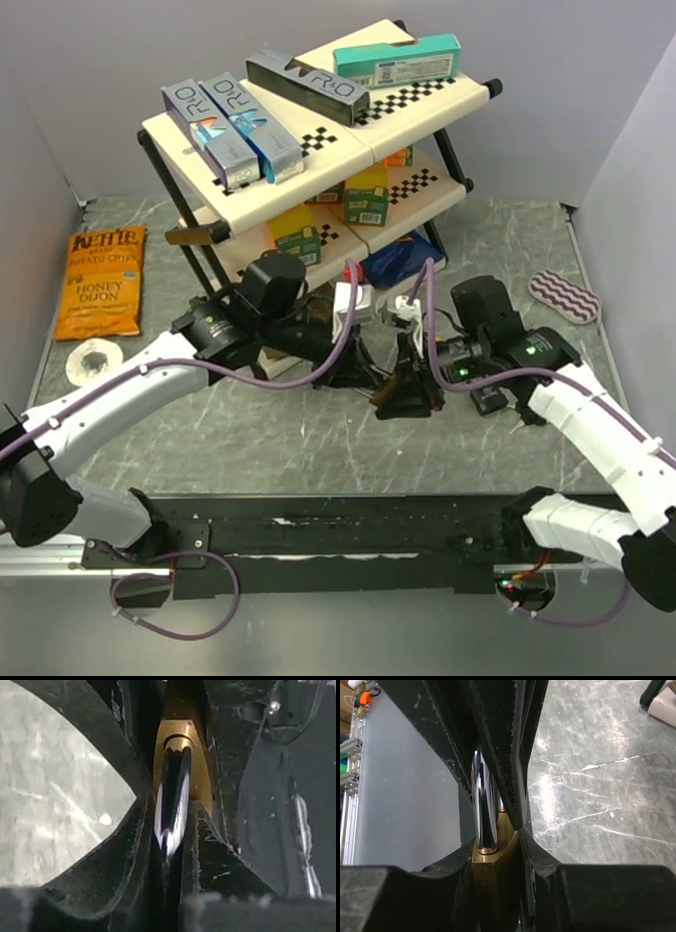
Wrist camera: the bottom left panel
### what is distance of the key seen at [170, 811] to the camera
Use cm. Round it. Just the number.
12

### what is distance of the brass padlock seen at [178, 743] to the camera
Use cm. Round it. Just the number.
13

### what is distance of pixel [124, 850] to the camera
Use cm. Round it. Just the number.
10

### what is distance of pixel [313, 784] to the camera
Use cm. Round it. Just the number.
46

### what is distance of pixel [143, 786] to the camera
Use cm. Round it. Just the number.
16

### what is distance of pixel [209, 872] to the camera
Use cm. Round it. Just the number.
9

